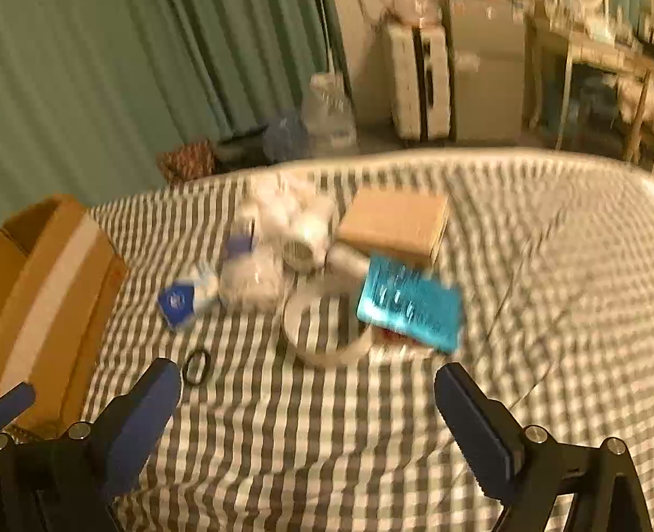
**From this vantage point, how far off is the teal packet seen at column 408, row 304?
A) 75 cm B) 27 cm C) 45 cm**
B)

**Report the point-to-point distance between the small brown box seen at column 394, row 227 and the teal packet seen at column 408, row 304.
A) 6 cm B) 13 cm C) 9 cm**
C)

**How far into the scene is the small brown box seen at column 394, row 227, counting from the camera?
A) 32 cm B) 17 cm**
A)

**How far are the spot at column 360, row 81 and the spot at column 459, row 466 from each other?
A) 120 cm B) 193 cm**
B)

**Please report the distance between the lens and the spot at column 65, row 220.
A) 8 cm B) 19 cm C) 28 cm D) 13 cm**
C)

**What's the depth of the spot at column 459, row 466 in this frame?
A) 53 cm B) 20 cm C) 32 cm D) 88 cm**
B)

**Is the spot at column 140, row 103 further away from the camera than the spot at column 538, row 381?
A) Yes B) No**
A)

